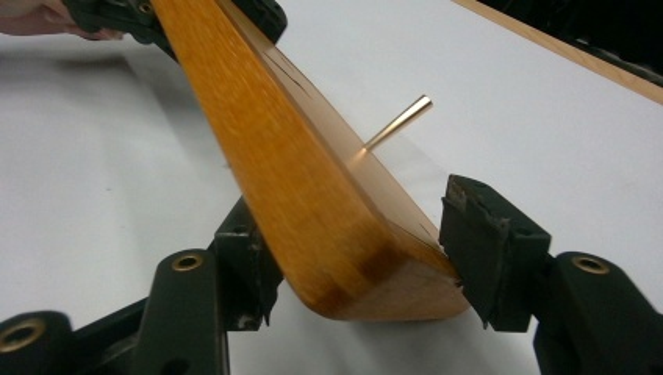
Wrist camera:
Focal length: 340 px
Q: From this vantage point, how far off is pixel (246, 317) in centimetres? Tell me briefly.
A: Looks like 7.5 centimetres.
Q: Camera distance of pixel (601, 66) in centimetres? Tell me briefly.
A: Looks like 37.3 centimetres.
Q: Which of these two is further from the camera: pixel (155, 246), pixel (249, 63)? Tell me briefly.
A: Pixel (155, 246), I'd say.
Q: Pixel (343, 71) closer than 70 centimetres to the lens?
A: Yes.
